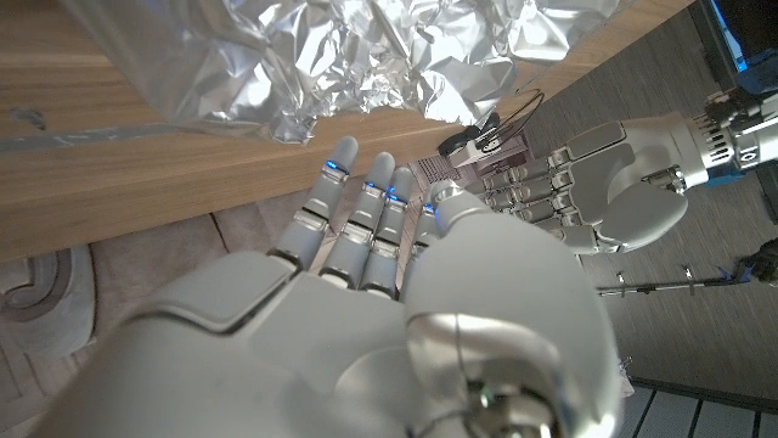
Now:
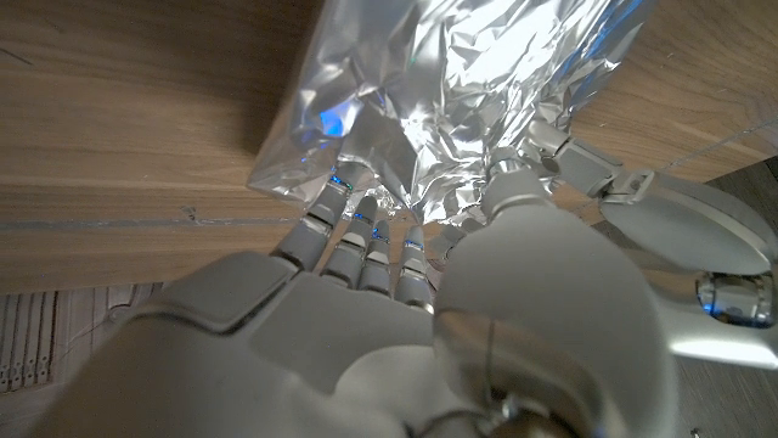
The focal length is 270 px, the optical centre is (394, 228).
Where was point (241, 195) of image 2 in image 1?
[106, 77]
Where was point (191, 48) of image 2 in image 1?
out of view
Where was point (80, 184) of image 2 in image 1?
out of view
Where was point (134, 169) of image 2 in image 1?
out of view
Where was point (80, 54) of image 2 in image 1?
out of view
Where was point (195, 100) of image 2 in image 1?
out of view
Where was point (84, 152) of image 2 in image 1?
out of view
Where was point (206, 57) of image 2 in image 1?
out of view
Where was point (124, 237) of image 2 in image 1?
out of view
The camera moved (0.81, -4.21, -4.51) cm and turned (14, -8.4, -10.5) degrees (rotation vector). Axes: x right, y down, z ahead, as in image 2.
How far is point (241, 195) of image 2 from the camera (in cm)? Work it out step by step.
In image 1: (106, 77)
Lens distortion: small, but non-square pixels can throw off triangulation
Estimated depth ≈ 26.4 cm
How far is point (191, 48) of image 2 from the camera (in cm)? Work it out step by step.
In image 1: out of view, so can't triangulate
Estimated depth ≈ 13.3 cm
